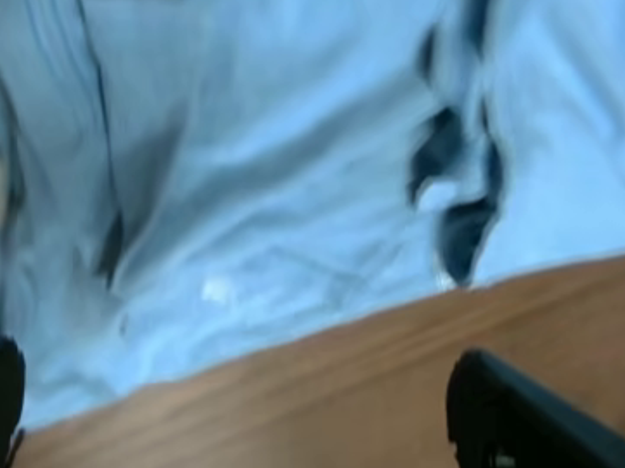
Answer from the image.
finger-to-cloth at (153, 19) gap ... 14.7 cm.
